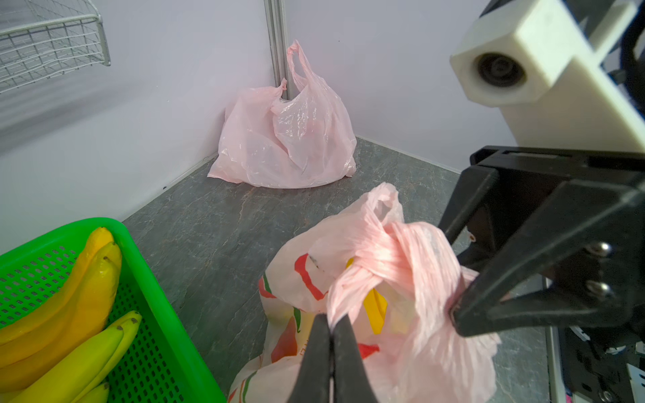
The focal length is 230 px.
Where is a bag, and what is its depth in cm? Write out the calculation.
Position in the image: (287, 143)
Edge pixels: (239, 94), (325, 184)
Size in the image = √((325 - 239)² + (184 - 94)²) = 124 px
Real size ≈ 25.7 cm
Distance from the camera = focal length · real size / size in the image = 230 · 25.7 / 124 = 47.7 cm
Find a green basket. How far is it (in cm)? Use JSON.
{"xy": [162, 371], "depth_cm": 28.4}
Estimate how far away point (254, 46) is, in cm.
60.0
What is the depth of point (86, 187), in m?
0.40
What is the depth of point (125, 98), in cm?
40.6
